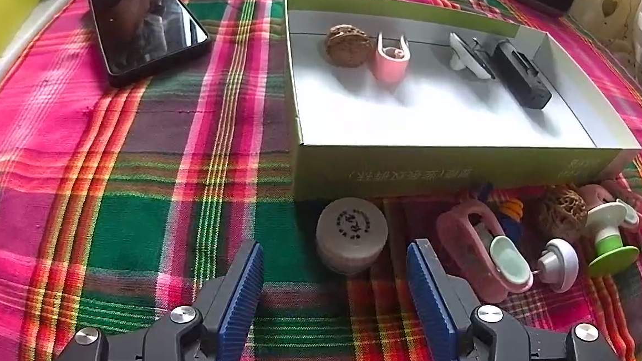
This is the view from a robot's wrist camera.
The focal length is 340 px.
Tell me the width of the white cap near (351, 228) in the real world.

26 mm

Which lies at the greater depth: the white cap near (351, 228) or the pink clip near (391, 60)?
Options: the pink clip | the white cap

the pink clip

